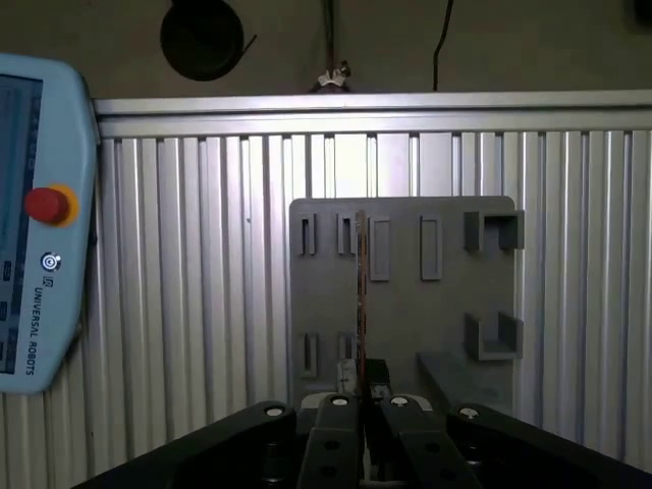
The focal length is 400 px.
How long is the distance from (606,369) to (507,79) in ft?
3.510

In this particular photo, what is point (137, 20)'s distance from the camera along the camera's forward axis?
1193mm

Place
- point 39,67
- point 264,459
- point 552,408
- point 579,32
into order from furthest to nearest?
1. point 579,32
2. point 552,408
3. point 39,67
4. point 264,459

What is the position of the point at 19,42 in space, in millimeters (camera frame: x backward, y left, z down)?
(-1215, 935, -629)

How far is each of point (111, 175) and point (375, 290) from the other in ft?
0.879

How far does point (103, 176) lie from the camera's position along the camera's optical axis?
1.224 feet

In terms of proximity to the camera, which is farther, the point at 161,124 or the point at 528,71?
the point at 528,71

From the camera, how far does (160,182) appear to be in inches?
14.87

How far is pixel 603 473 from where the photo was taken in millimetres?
81

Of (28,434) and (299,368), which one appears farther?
(28,434)

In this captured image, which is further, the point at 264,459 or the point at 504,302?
the point at 504,302

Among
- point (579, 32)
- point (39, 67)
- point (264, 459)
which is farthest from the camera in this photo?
point (579, 32)

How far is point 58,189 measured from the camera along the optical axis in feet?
1.124

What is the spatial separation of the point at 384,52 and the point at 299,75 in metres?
0.259

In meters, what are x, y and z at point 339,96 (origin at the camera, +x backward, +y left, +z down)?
(-0.369, -0.012, -0.140)

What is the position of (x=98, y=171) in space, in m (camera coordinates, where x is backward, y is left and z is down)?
(-0.373, 0.213, -0.072)

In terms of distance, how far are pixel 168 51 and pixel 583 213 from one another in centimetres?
119.1

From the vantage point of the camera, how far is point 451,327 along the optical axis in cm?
37.3

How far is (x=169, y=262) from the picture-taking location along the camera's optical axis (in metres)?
0.379

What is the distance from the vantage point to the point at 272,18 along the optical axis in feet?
3.850

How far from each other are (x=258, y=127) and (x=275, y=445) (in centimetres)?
31.6

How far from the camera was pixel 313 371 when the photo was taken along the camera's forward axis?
13.95 inches

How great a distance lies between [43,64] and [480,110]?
0.385 meters
